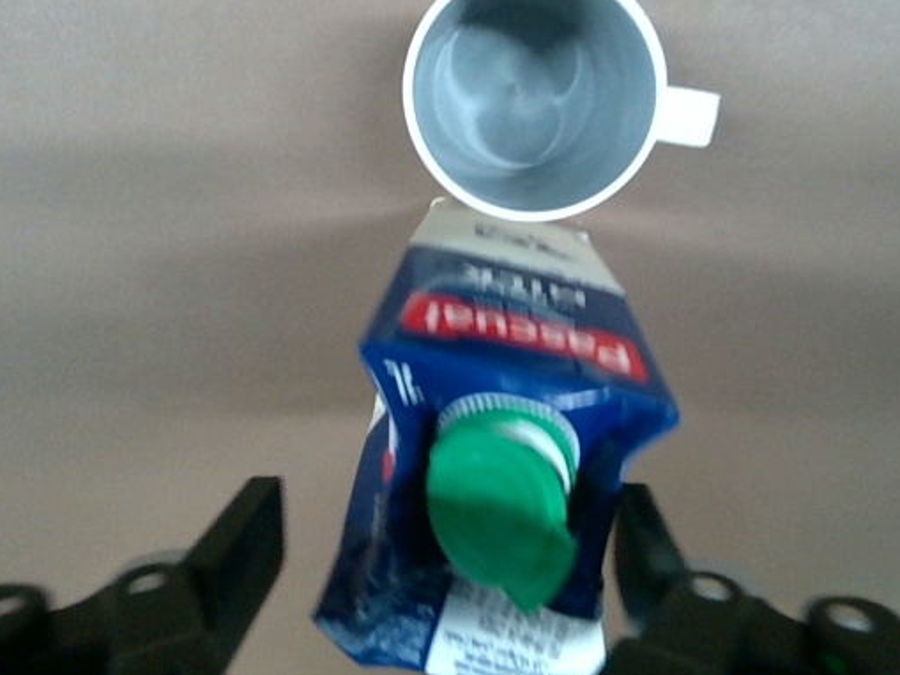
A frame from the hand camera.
- If you set aside whichever of the green cap at (504, 453) and the cup is farther from the camera, is the cup what remains?
- no
- Suppose someone stood far beyond both objects, looking straight back toward the camera. Which would be nearer to them, the green cap at (504, 453) or the cup?
- the cup
- If a level laser beam moves downward across the image from its top, which of the green cap at (504, 453) or the cup does it cross first?
- the cup
